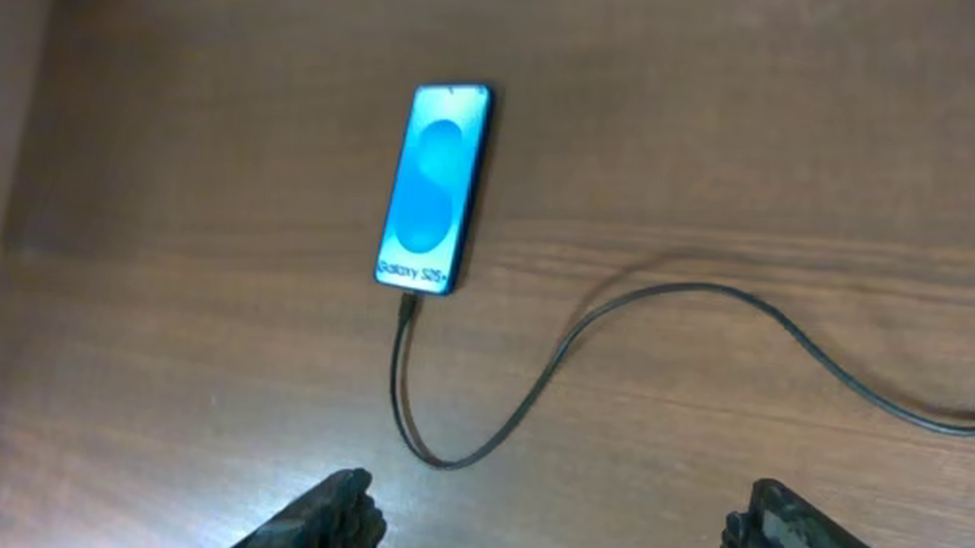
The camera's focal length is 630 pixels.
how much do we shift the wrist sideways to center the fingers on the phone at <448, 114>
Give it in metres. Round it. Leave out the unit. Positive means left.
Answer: 0.09
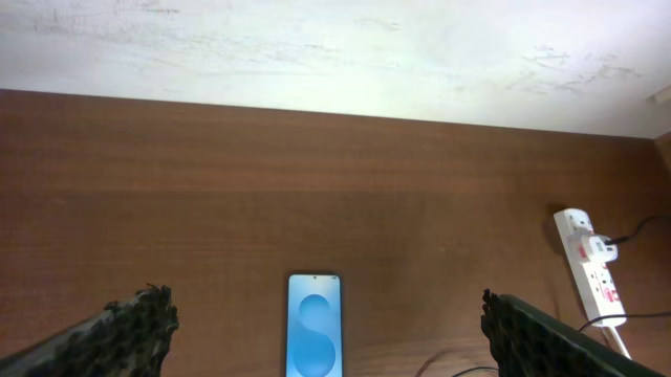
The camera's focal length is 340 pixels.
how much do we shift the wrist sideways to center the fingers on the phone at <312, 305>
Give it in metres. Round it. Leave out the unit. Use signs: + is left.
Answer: 0.03
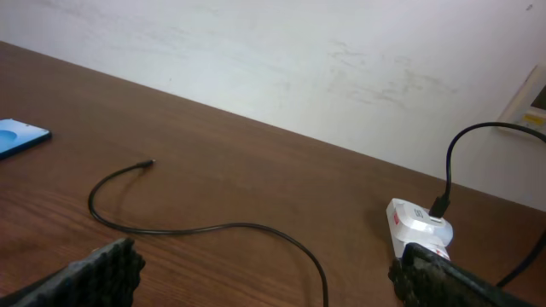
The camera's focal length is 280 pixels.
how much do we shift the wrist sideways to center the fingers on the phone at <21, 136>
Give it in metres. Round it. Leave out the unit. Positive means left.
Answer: 0.34
